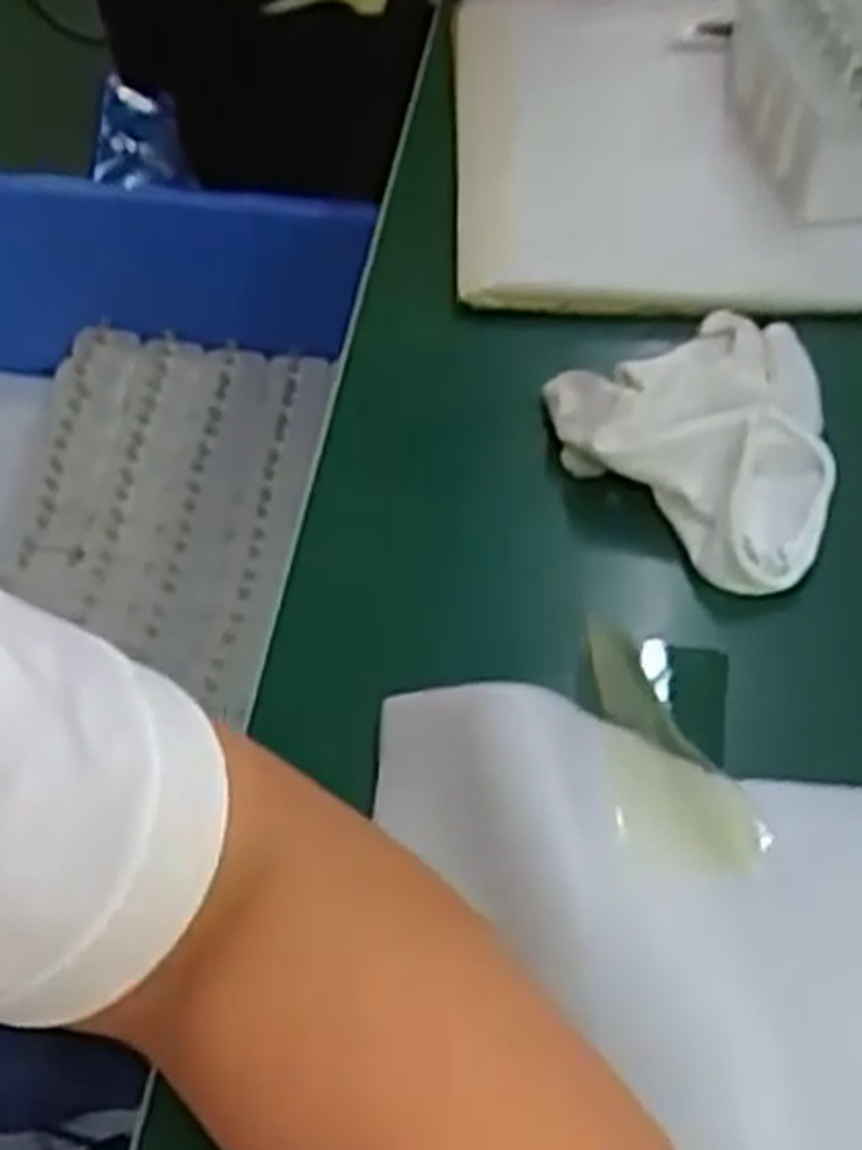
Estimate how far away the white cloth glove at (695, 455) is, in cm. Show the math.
Endpoints: (560, 459), (834, 459)
Real size ≈ 10.5 cm
Size in the image = 834 - 560 = 274 px
Focal length ≈ 1320 px
Distance = focal length × real size / size in the image = 1320 × 10.5 / 274 = 50.6 cm
